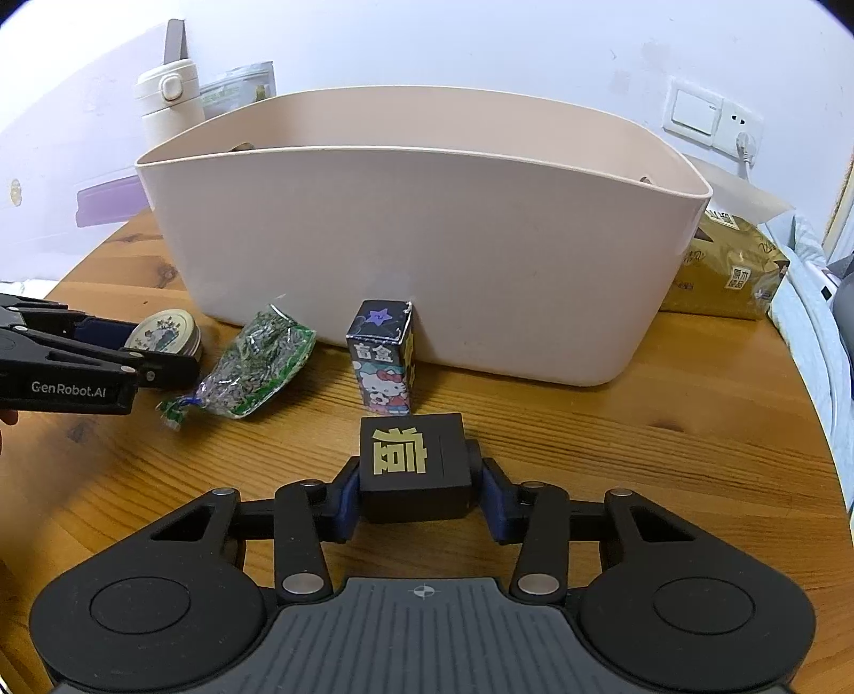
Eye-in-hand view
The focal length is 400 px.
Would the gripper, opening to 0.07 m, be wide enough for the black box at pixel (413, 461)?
yes
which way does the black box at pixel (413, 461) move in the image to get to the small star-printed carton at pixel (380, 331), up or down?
up
